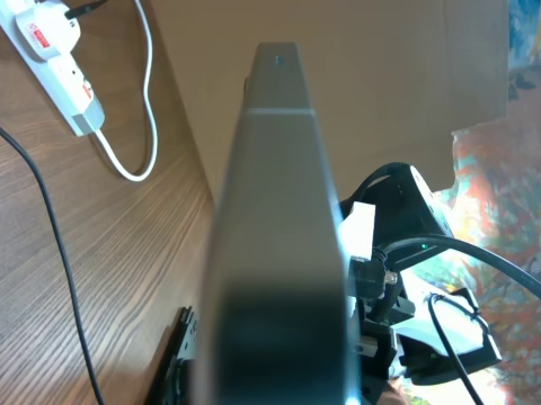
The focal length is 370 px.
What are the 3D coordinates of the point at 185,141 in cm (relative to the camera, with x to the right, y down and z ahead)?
(-20.3, -14.7, 88.1)

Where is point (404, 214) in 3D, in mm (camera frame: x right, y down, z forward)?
(84, 7, 226)

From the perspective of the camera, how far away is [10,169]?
1.174ft

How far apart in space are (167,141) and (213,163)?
21.8 cm

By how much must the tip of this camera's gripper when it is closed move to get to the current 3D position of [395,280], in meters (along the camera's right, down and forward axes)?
(0.093, 0.025, 0.177)

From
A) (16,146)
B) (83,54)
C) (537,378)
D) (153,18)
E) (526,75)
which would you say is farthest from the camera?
(537,378)

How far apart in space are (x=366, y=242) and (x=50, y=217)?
0.373 meters

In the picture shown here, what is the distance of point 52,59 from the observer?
0.414 meters

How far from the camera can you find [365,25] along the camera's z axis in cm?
82.0

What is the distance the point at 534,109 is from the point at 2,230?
2.772m

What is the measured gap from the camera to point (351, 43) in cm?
83.4

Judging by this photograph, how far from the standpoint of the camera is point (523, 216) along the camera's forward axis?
2487 millimetres

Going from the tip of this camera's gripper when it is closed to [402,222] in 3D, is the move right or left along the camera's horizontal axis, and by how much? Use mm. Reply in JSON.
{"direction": "right", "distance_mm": 82}

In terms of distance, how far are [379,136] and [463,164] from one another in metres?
1.815

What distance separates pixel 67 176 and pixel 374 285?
0.412m

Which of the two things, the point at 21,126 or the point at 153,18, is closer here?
the point at 21,126

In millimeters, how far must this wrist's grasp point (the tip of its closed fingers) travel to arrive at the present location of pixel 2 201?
353

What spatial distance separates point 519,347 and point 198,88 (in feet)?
10.591

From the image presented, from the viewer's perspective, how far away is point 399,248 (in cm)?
23.4

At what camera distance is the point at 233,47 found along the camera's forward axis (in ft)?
2.804

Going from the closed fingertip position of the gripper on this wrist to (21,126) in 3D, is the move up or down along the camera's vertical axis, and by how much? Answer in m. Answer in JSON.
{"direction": "up", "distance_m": 0.113}

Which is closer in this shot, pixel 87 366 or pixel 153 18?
pixel 87 366

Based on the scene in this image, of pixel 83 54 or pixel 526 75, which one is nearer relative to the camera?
pixel 83 54

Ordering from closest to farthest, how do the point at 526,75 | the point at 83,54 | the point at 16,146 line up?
the point at 16,146, the point at 83,54, the point at 526,75

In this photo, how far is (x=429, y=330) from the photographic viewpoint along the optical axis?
355 mm

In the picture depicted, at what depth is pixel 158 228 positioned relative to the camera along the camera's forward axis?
647 mm

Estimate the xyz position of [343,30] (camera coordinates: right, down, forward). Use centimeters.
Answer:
(16.6, -39.1, 82.6)
